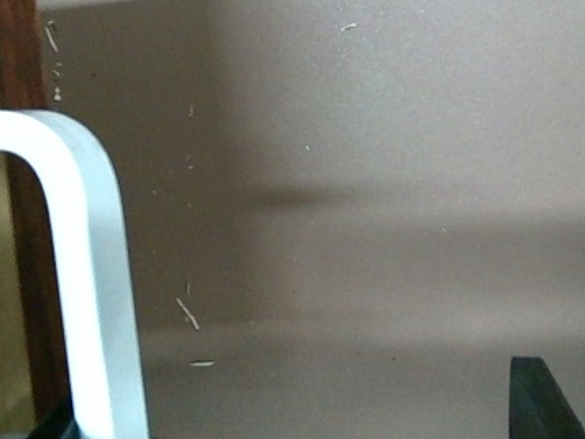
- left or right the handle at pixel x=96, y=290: left
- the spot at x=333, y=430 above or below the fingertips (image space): below
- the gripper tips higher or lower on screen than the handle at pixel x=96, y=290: lower
